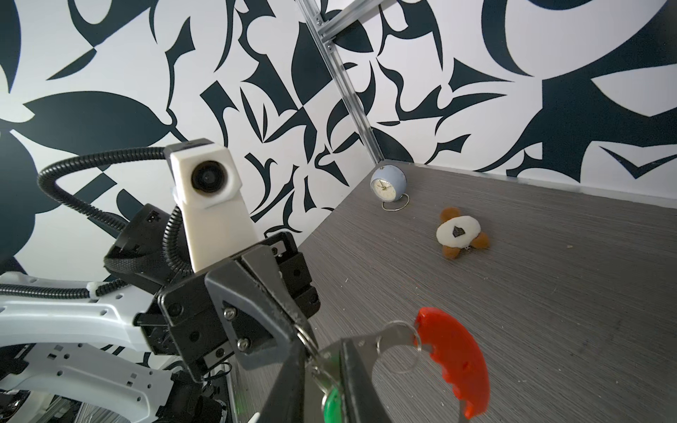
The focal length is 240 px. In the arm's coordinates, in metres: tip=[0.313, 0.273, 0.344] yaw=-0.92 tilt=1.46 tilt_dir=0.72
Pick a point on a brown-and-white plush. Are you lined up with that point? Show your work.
Brown-and-white plush: at (459, 232)
Spot straight below the gripper: (329, 357)
Gap right in the image ≈ 0.131 m
Gap up in the image ≈ 0.295 m
Image right, in the arm's axes = (cos(yaw), sin(yaw)) = (cos(-0.92), sin(-0.92)) = (0.606, -0.796)
Image up, in the arm's axes = (-sin(yaw), cos(yaw)) = (0.796, 0.606)
Move = gap right × image right + gap up × image up = 0.131 × (0.606, -0.796) + 0.295 × (0.796, 0.606) = (0.314, 0.074) m
Target = tip + move = (0.313, 0.273) + (0.314, 0.074) = (0.627, 0.347) m
Length of the move = √(0.314² + 0.074²) = 0.323 m
Lined up (within 0.02 m)? 0.323 ≥ 0.02, so no
